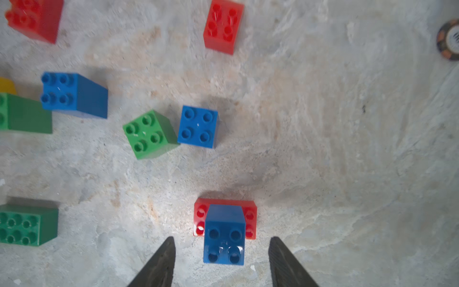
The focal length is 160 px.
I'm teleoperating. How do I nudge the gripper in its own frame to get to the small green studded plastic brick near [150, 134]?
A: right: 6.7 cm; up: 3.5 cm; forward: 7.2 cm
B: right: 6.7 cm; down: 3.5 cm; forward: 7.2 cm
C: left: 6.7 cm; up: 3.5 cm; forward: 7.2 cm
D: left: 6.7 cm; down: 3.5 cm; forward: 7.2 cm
C

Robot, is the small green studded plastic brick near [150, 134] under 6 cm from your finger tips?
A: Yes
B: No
B

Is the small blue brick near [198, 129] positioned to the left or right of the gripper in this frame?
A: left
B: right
A

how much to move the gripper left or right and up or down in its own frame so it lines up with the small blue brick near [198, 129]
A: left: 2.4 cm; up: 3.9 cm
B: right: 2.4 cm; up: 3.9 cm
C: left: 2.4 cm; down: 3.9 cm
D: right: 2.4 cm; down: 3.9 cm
A

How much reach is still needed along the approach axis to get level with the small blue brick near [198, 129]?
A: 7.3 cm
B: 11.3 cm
A

